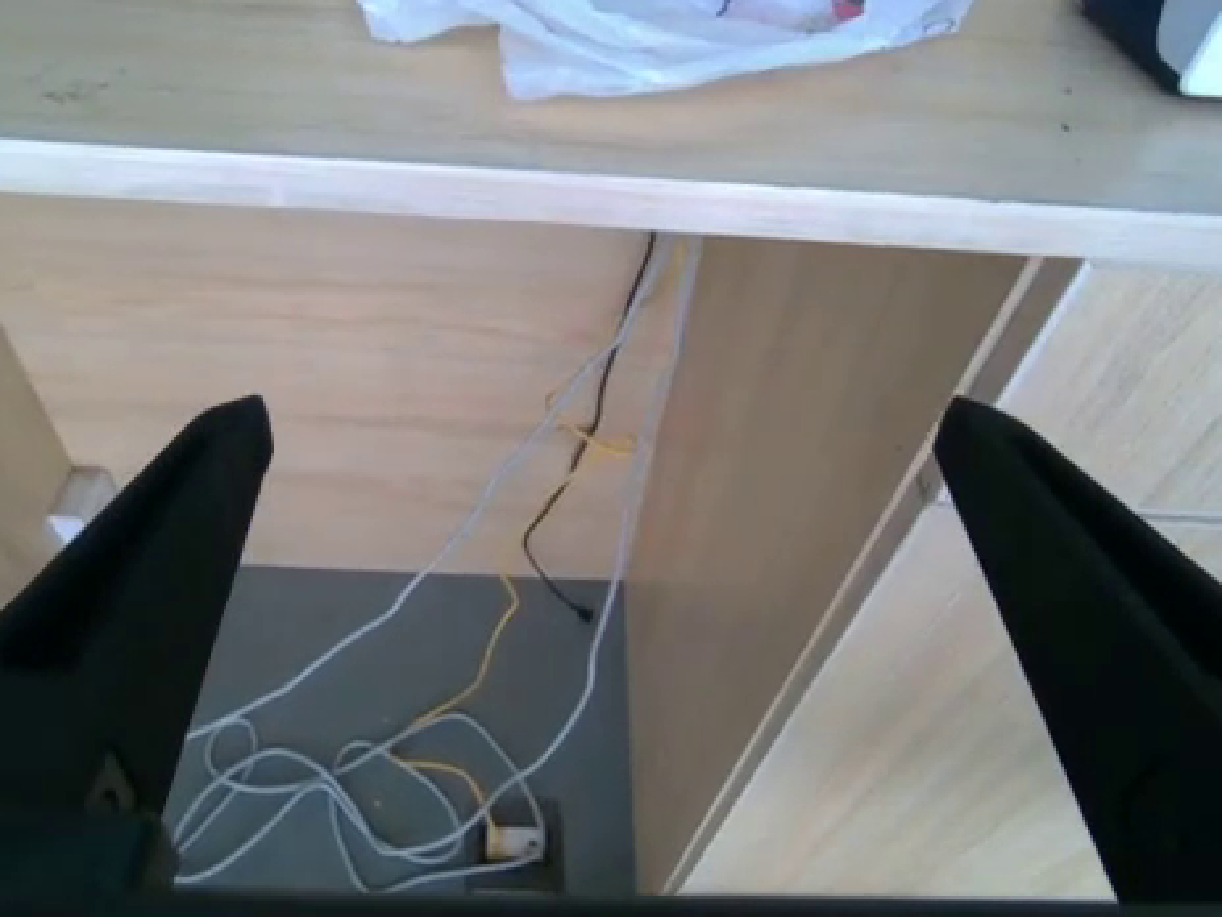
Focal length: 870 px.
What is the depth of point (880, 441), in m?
0.48
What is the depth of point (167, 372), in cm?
107.1
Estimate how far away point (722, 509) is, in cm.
79.8
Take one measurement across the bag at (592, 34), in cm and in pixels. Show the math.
Actual size ≈ 24.3 cm
Opposite edges: (372, 34), (949, 34)
Size in the image = 949 - 372 = 577 px
